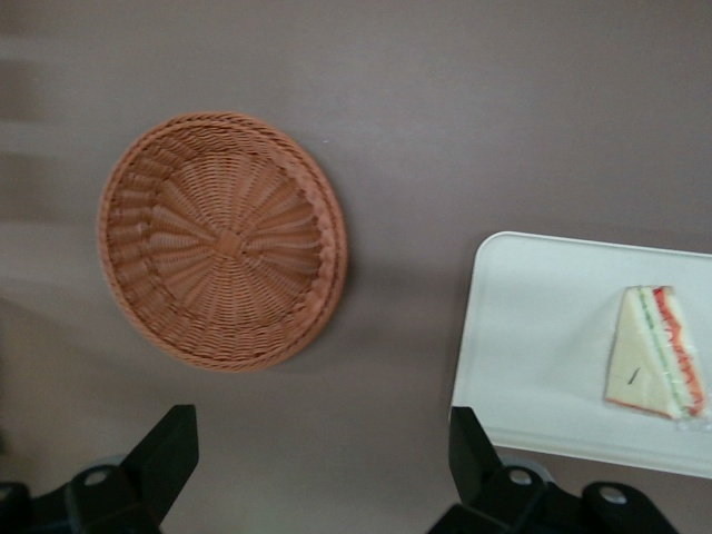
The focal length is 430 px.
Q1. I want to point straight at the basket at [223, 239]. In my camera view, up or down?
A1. up

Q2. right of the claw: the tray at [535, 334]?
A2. Yes.

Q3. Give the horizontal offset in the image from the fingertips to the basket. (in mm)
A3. 150 to the left

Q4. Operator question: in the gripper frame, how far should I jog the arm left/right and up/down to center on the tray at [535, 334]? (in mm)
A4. 224 to the right, 78 down

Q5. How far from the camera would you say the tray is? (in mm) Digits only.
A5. 511

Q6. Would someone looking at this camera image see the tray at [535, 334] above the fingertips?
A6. Yes.

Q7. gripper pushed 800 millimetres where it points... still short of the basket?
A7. No.

